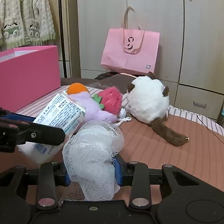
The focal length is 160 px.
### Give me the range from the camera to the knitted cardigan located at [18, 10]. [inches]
About 32.5 inches.

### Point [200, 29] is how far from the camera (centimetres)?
About 75.4 centimetres.

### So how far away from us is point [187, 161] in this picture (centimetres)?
About 20.4 centimetres.

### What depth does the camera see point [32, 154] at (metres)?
About 0.150 metres.

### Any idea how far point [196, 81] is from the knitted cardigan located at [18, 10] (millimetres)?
About 1296 millimetres.

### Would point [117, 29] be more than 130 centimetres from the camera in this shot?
No.

